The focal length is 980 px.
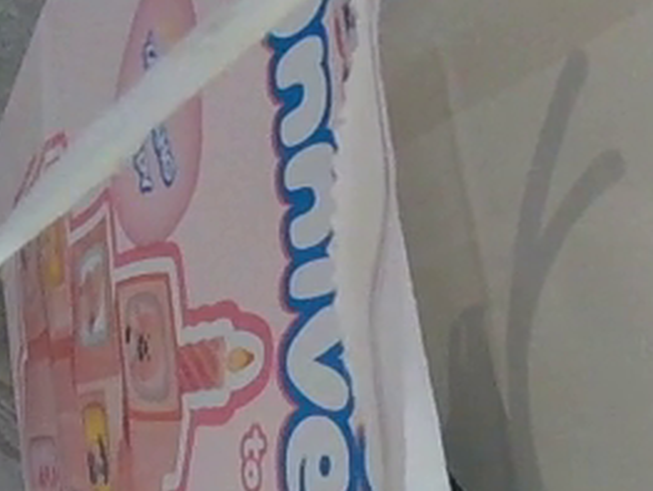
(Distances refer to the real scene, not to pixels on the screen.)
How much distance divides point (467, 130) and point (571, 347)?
68mm

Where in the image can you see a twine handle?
(28,220)

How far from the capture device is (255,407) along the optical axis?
5.17 inches

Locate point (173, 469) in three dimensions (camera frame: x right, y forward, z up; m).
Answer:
(-0.026, 0.161, -0.037)

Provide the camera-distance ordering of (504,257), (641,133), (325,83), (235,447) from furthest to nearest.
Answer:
(504,257) > (641,133) > (235,447) > (325,83)

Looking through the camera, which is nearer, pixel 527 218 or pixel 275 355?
pixel 275 355

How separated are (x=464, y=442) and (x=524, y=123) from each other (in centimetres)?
10.0

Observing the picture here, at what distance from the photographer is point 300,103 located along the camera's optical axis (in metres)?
0.118

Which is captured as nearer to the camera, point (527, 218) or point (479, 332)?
point (527, 218)

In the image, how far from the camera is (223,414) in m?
0.141

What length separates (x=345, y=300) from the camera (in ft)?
0.346

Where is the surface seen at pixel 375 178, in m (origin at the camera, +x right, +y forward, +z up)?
(0.005, 0.096, 0.006)

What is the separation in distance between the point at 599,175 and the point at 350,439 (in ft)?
0.454

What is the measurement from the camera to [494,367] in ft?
0.904

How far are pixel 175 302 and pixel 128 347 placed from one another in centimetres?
2.8

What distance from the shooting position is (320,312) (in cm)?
11.6

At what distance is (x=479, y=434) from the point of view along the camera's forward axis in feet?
0.935

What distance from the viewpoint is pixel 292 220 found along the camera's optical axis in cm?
12.1
